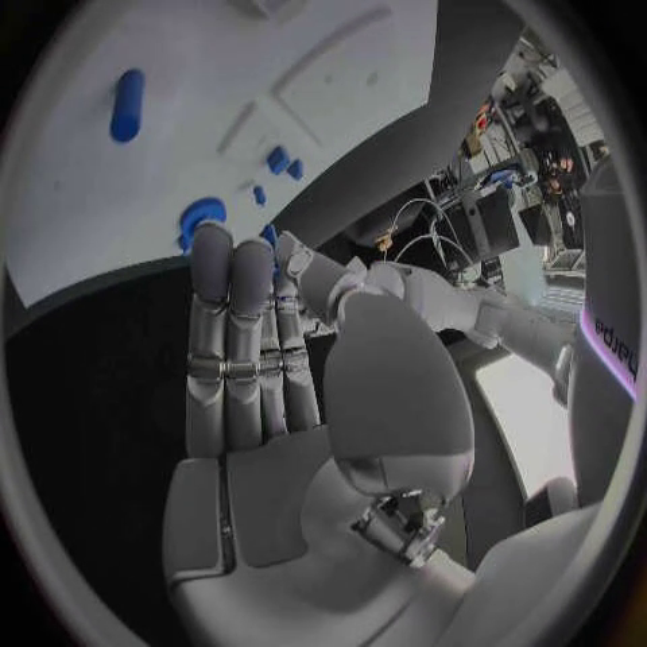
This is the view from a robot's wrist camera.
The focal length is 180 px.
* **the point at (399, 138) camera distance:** 24 centimetres.
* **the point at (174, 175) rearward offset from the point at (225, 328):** 3 centimetres.
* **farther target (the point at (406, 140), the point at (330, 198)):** The point at (330, 198).
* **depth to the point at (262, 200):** 20 centimetres.
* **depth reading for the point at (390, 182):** 42 centimetres.
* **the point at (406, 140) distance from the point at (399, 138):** 3 centimetres.
